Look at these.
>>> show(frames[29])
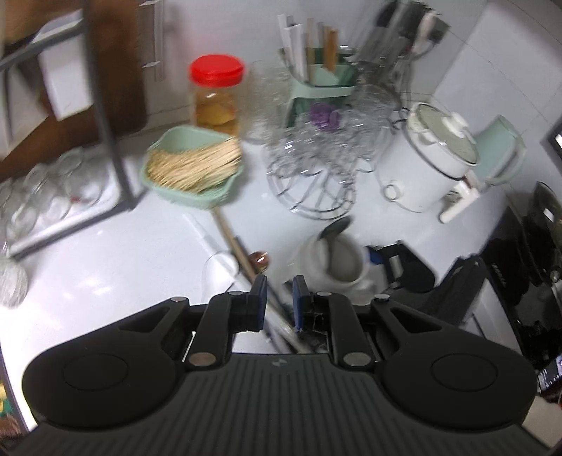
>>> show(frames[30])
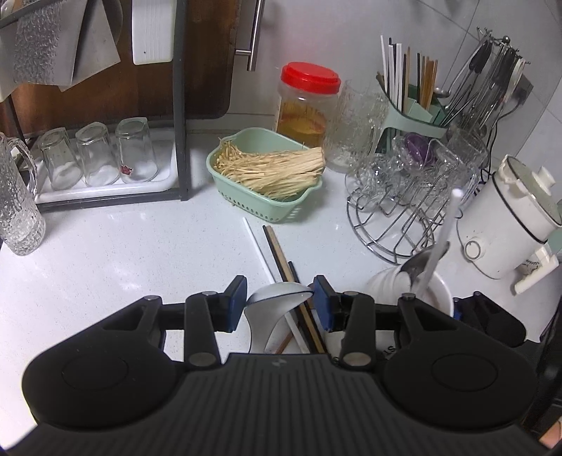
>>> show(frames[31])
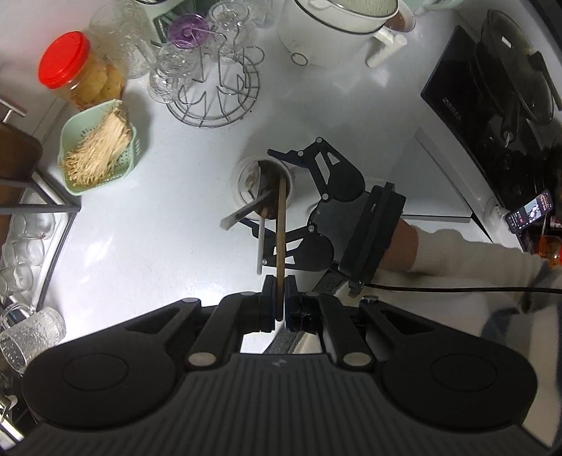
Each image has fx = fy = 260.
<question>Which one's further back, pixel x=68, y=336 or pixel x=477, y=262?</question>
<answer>pixel x=68, y=336</answer>
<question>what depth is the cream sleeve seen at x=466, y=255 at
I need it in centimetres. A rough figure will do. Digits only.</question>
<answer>30</answer>
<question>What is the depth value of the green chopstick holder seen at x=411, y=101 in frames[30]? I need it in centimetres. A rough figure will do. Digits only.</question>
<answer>41</answer>
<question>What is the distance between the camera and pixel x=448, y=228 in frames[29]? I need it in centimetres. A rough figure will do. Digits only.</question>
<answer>54</answer>
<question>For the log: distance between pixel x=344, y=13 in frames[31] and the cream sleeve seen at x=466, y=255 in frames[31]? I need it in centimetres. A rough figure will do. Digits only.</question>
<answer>38</answer>
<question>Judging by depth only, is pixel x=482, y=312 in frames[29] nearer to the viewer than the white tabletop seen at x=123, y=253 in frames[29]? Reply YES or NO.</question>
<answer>NO</answer>
